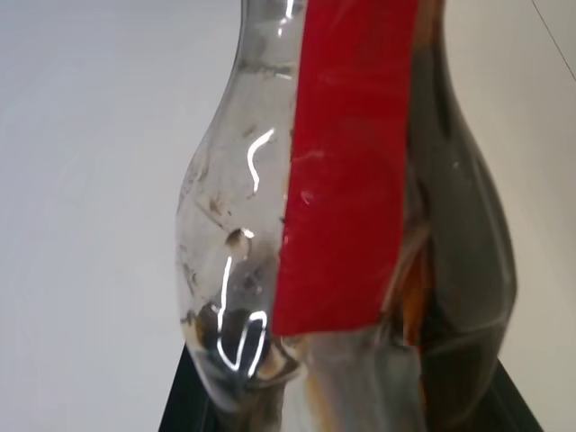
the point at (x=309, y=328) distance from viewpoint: 3.3 in.
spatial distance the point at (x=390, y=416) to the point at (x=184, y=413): 1.4 in.
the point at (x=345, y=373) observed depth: 2.3 in.
